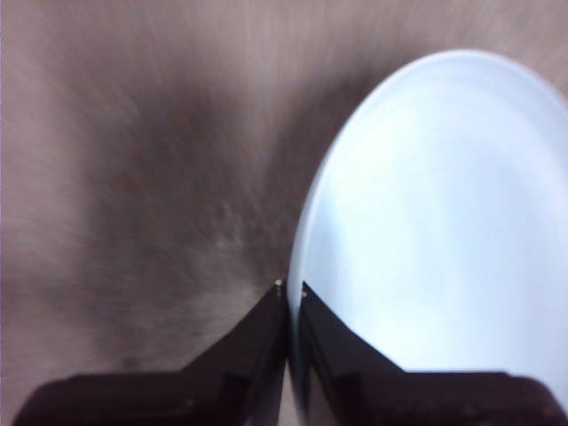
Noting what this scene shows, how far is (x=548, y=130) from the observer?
0.663ft

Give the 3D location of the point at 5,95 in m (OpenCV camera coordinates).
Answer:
(-0.128, -0.053, 0.181)

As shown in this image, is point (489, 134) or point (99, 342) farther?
point (489, 134)

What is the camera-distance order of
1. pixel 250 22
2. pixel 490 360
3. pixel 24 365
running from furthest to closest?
1. pixel 250 22
2. pixel 490 360
3. pixel 24 365

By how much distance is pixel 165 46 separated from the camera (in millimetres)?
200

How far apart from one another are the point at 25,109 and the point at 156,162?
0.061 metres

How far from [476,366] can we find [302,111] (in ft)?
0.485

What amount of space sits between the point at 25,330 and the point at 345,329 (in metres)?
0.144

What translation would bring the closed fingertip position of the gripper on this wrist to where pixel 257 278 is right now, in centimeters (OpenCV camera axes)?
(-1.7, 0.1, 6.8)

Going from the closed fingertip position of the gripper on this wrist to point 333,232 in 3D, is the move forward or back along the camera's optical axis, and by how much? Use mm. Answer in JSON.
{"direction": "forward", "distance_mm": 33}

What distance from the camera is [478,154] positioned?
0.194 m

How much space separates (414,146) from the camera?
0.582 ft

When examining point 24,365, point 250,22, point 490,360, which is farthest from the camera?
point 250,22

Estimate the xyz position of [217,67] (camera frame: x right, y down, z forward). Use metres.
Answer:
(-0.037, -0.074, 0.204)

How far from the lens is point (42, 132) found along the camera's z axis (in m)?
0.181

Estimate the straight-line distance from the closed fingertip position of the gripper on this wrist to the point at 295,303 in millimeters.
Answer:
10

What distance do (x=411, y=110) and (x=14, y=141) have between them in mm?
174

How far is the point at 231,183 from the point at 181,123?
38 millimetres

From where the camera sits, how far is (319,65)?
0.709 feet

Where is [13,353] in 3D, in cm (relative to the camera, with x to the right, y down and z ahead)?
(-11.4, 5.7, 16.6)

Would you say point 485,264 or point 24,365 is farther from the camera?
point 485,264

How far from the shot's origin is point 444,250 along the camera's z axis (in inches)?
7.31

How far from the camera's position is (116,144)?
0.188m

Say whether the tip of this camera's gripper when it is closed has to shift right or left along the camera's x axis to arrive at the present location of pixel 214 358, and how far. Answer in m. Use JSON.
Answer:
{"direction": "left", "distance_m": 0.017}

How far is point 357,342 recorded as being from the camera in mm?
91

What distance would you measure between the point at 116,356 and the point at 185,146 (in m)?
0.099
